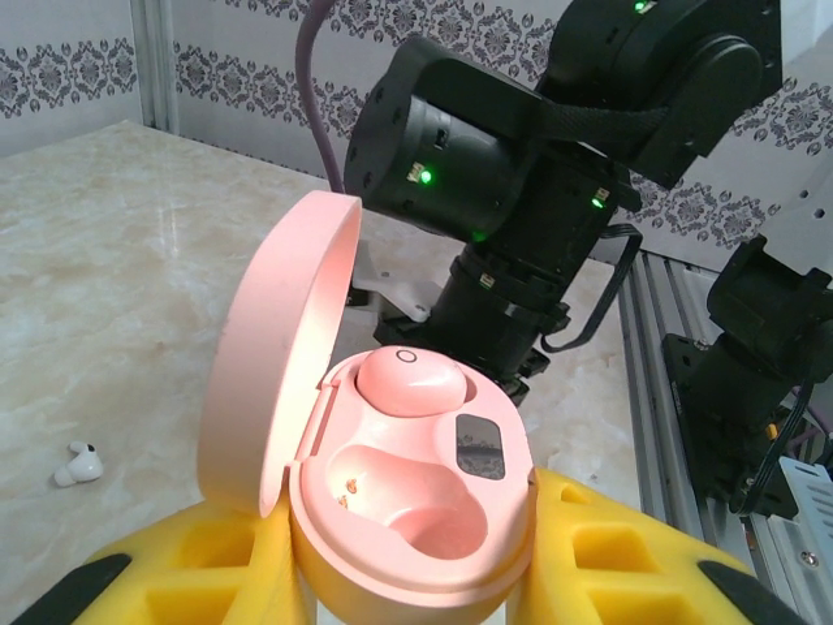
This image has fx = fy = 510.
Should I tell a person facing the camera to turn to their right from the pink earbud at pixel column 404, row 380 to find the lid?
yes
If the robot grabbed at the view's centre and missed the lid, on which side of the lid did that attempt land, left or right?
right
